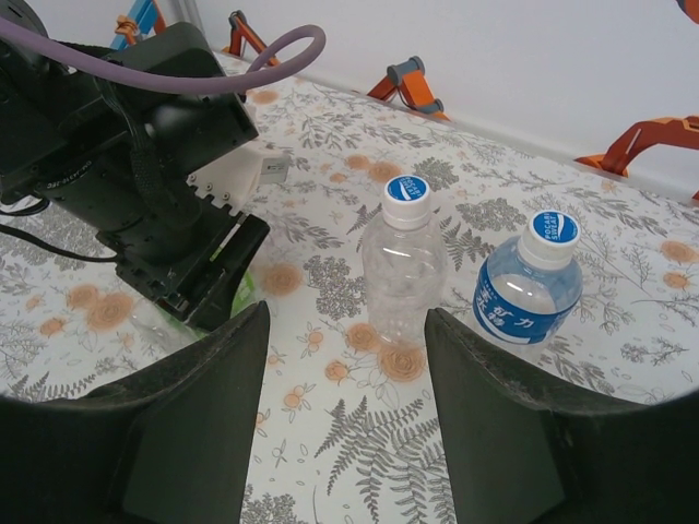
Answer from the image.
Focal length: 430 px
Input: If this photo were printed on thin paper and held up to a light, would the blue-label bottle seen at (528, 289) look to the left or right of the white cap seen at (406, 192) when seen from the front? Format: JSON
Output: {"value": "right"}
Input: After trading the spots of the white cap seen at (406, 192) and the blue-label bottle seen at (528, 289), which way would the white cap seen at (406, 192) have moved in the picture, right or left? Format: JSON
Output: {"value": "right"}
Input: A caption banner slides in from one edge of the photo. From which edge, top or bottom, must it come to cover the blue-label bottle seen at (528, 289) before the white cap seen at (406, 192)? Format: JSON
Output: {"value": "bottom"}
